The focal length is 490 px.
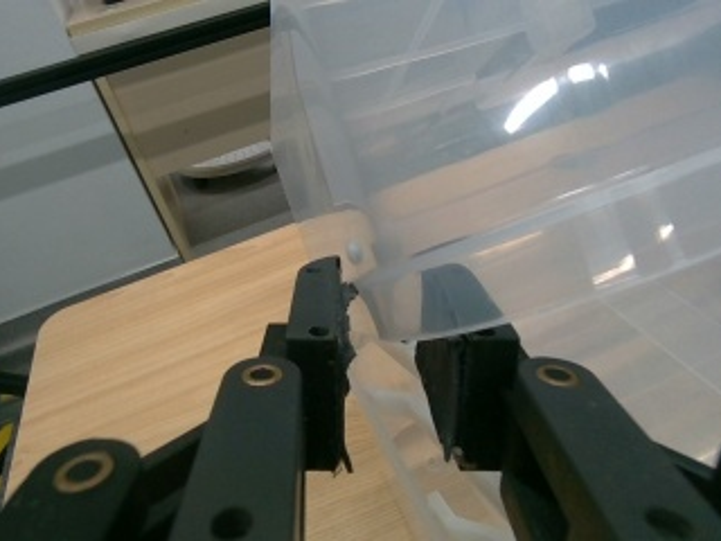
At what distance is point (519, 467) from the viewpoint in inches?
2.89

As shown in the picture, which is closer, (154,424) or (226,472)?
(226,472)

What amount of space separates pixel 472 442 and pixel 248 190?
6.210 ft

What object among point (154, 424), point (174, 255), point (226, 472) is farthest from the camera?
point (174, 255)

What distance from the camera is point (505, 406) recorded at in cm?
7.9

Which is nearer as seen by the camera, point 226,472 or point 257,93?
point 226,472

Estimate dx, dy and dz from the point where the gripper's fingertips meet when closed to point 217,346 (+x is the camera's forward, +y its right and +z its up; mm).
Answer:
(273, -118, -53)

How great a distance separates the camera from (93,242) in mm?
1349

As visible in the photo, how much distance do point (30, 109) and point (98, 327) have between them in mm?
1006

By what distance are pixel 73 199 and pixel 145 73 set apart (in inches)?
15.31

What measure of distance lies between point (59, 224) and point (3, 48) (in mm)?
444

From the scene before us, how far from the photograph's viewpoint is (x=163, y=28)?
1.163 meters

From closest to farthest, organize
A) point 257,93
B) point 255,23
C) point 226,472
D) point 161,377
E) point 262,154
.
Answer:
point 226,472 < point 161,377 < point 255,23 < point 257,93 < point 262,154

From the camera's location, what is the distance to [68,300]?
1.404m

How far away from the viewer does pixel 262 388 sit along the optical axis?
69mm

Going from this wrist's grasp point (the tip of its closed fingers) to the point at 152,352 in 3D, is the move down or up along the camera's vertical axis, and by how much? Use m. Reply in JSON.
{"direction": "down", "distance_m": 0.061}

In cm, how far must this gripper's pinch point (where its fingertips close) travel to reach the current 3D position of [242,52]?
135.5

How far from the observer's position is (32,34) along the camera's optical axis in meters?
1.067

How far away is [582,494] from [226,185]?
2.015 m

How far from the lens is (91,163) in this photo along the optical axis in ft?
4.081

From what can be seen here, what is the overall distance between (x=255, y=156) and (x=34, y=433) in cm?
167.9

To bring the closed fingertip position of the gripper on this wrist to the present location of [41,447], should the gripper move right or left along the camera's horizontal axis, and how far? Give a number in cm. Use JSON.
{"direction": "left", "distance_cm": 23.0}

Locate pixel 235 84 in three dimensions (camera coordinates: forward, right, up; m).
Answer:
(1.323, -0.345, 0.511)

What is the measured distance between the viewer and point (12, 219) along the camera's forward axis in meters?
1.235

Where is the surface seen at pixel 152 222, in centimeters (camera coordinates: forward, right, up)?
(138.7, -60.6, 14.1)

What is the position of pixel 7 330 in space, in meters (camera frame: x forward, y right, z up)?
(1.369, -1.036, -0.175)

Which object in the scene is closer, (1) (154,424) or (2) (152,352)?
(1) (154,424)
